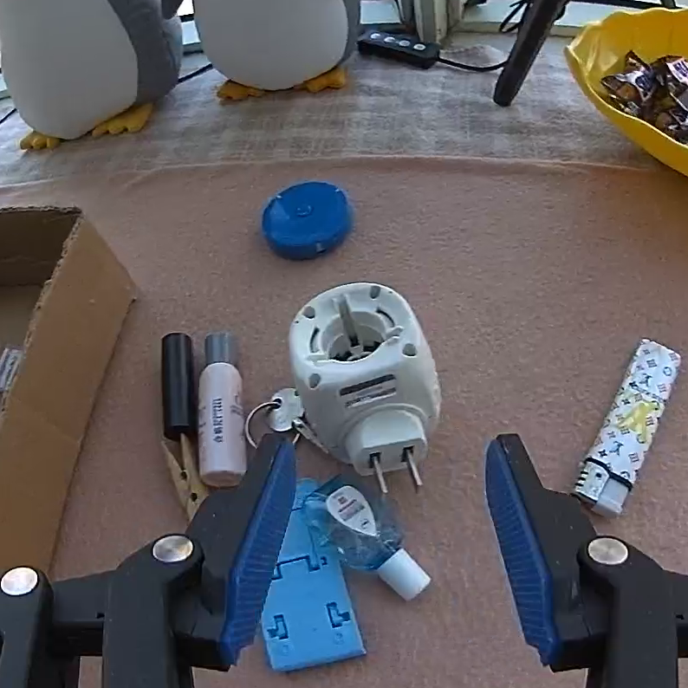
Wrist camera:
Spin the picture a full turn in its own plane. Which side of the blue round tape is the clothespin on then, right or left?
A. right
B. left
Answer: B
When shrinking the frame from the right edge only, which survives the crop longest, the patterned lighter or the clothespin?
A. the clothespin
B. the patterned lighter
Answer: A
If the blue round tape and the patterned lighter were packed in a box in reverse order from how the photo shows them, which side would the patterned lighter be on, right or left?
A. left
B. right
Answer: A
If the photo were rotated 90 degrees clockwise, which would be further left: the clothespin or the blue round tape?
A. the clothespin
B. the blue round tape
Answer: A
